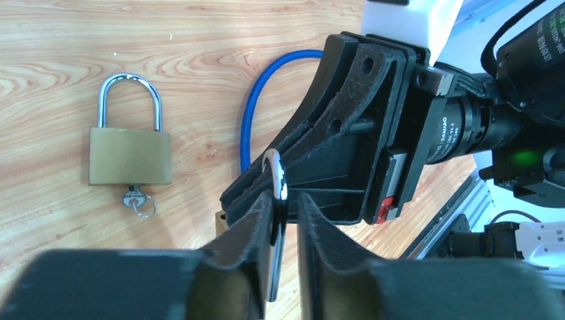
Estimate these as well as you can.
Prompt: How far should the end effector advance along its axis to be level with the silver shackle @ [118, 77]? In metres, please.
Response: The silver shackle @ [118, 77] is 0.155 metres ahead.

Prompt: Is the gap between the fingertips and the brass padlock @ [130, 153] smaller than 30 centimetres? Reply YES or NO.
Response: YES

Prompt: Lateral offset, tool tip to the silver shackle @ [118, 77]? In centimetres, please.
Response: Roughly 16.1 centimetres left.

